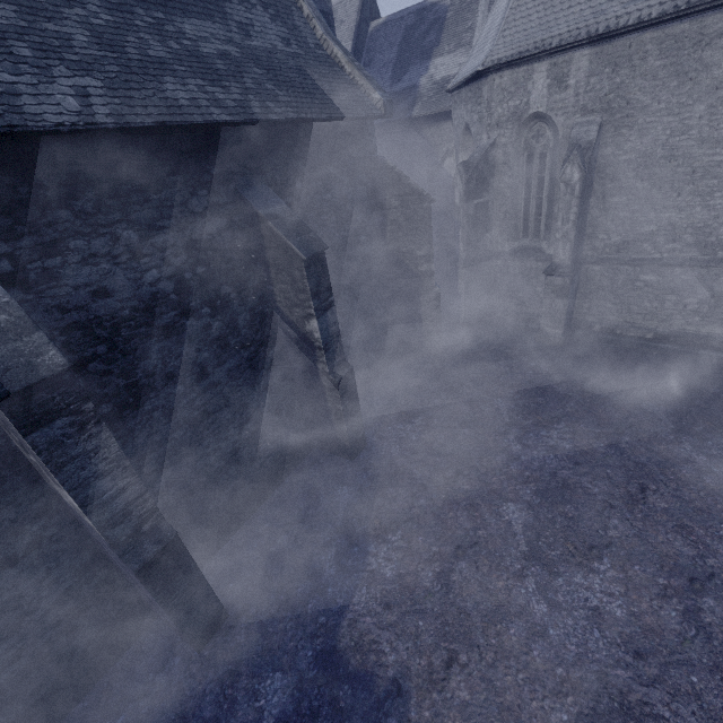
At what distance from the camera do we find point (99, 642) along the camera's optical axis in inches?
211

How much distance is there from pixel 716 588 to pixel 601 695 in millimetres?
2447

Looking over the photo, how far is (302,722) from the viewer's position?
4652mm

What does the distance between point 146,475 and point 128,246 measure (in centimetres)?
338

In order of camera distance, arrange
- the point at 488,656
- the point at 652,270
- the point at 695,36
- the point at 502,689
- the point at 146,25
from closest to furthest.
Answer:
the point at 502,689 → the point at 488,656 → the point at 146,25 → the point at 695,36 → the point at 652,270

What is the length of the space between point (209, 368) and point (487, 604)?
5.81 meters

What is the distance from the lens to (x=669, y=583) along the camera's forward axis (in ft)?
17.5

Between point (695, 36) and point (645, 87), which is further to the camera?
point (645, 87)

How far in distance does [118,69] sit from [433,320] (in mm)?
9053

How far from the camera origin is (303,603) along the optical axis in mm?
5910

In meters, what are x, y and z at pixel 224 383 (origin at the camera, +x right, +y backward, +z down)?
(-2.48, -6.54, 0.40)

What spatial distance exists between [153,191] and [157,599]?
18.1 ft

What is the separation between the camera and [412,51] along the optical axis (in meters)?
16.8

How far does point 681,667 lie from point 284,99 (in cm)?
1023

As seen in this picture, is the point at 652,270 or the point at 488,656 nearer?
the point at 488,656

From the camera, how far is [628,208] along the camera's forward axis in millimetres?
9742

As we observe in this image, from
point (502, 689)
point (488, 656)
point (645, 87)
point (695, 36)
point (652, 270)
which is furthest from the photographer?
point (652, 270)

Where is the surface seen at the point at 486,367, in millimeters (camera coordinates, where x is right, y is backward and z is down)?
(3796, -10992, 189)

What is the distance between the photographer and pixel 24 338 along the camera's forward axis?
3576 mm

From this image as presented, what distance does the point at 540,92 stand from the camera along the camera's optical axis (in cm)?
984

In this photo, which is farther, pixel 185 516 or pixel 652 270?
pixel 652 270

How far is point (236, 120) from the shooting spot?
17.9 ft

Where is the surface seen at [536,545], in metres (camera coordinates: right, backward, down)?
(2.96, -6.14, 3.12)
